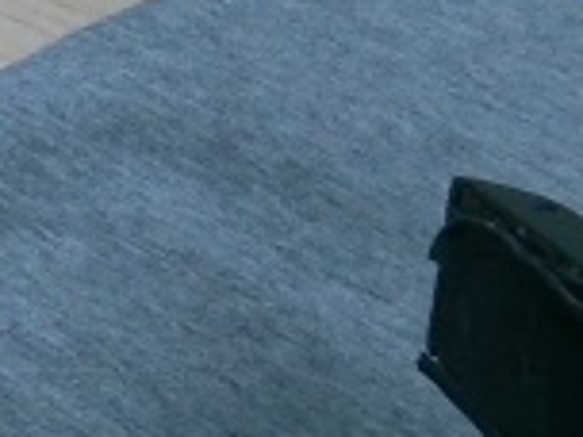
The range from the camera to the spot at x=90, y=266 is 13.6 cm.
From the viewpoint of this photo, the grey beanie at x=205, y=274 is 14.0 cm away.
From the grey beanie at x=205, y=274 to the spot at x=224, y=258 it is 0.4 cm.
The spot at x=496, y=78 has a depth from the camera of 16.6 cm.
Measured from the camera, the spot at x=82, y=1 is 16.2 cm away.
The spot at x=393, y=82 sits 16.1 cm from the camera.
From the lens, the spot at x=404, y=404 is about 13.9 cm away.
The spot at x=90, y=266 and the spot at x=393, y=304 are 5.0 cm apart.
